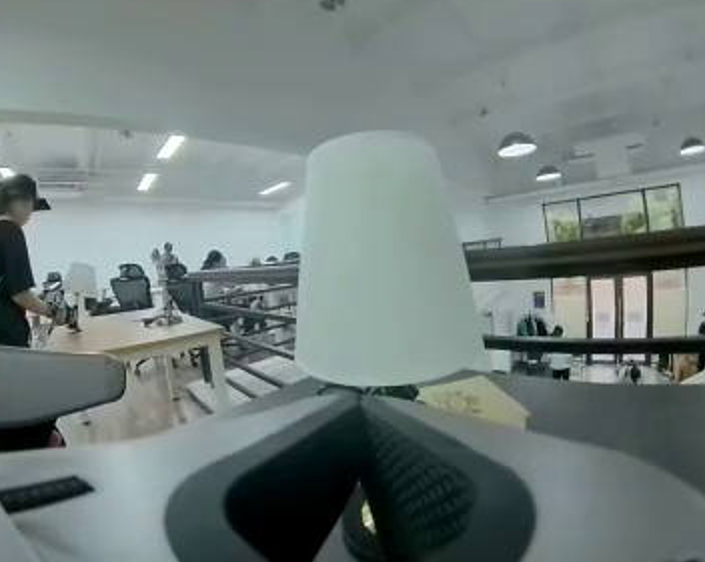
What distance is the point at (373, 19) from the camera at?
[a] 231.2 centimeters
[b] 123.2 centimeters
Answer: a
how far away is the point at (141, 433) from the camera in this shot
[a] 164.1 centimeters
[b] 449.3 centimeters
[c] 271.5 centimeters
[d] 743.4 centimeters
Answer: a
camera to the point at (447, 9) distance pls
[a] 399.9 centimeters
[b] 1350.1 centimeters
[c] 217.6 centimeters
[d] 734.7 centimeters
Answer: c
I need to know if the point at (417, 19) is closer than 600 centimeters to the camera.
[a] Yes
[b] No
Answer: a
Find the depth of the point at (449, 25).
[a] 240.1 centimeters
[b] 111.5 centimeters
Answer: a
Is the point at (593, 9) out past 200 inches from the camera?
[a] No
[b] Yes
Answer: a
